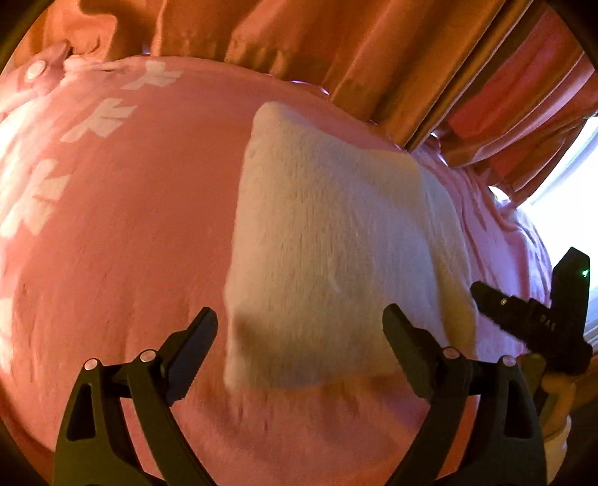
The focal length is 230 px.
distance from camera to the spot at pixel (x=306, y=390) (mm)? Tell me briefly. The spot at pixel (x=306, y=390) appears at a camera distance of 150 mm.
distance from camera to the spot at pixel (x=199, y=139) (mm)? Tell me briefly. The spot at pixel (x=199, y=139) appears at a camera distance of 226 mm.
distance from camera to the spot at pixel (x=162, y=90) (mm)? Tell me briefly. The spot at pixel (x=162, y=90) appears at a camera distance of 245 mm.
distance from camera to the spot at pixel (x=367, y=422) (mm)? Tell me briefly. The spot at pixel (x=367, y=422) appears at a camera distance of 151 mm.
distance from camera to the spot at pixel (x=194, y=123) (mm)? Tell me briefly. The spot at pixel (x=194, y=123) appears at a camera distance of 236 mm.
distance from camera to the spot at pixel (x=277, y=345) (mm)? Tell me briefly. The spot at pixel (x=277, y=345) appears at a camera distance of 137 mm.
